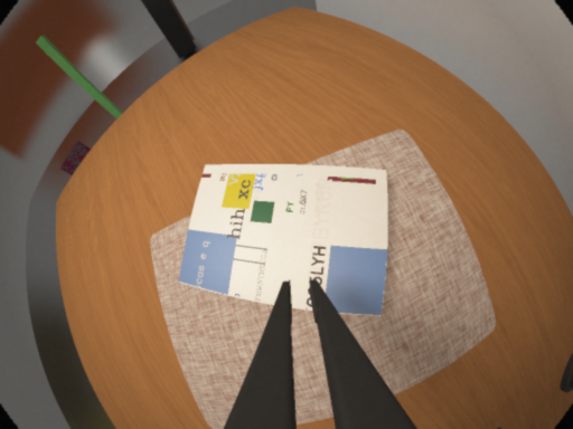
Query: Q: how far are the fingertips from the book at column 290, row 234?
Result: 7.0 cm.
Query: Where is the spot at pixel column 287, row 127 left-right relative to the gripper fingers, and how far?
Result: Left by 0.5 cm.
Query: My hand camera: how far up or down to the spot at pixel column 249, row 167 from my aim?
Result: Up by 6.7 cm.
Query: If I wanted my jaws lined up with the spot at pixel column 365, row 223, how far would I slide sideways?
Result: Right by 6.6 cm.
Query: According to the camera on the gripper, do we move up or down to point at the spot at pixel column 365, row 223?
Result: Up.
Query: The spot at pixel column 249, row 167: left or right of the hand?
Result: Left.
Query: Up or down in the image to point at the spot at pixel column 287, row 127?
Result: Up.
